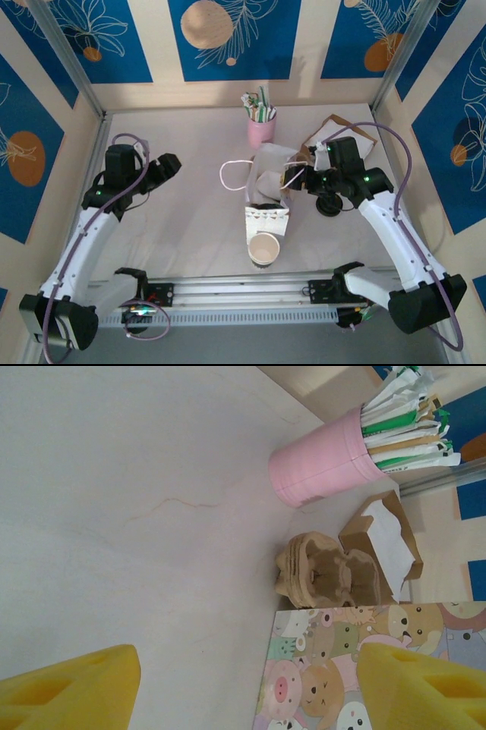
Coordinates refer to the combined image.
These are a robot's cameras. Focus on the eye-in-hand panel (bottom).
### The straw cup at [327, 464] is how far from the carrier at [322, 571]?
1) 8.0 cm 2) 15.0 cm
2) 15.0 cm

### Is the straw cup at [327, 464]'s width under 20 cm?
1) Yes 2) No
1) Yes

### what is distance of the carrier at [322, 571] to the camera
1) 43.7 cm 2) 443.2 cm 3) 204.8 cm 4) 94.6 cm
1) 43.7 cm

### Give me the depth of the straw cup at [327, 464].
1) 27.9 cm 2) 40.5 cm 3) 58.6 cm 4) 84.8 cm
2) 40.5 cm

